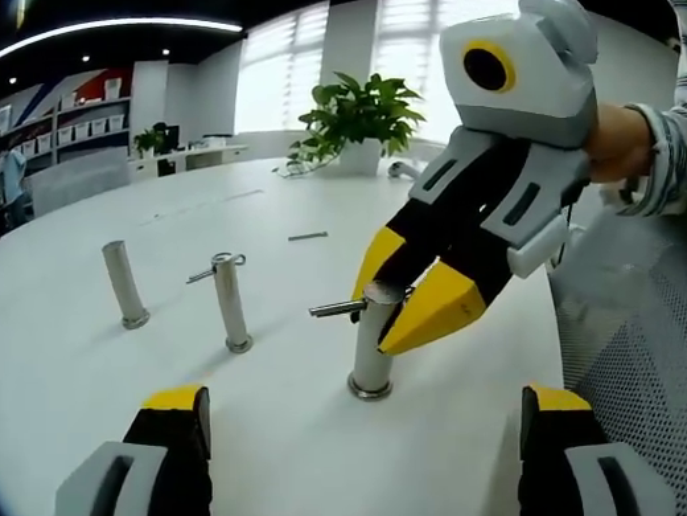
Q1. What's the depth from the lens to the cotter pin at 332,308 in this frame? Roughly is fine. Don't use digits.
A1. eleven centimetres

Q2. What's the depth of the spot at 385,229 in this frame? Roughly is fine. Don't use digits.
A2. fourteen centimetres

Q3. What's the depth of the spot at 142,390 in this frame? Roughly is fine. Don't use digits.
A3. twelve centimetres

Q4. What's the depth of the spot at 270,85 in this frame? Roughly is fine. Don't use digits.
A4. three hundred twenty-four centimetres

